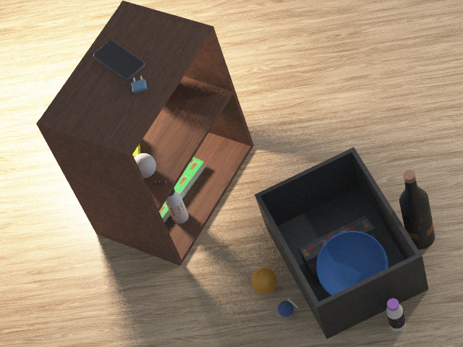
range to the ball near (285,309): 11.9 feet
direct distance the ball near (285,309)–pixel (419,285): 1.2 feet
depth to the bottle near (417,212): 11.7 feet
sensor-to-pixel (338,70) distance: 13.5 feet
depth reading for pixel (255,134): 13.3 feet
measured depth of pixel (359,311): 11.7 feet
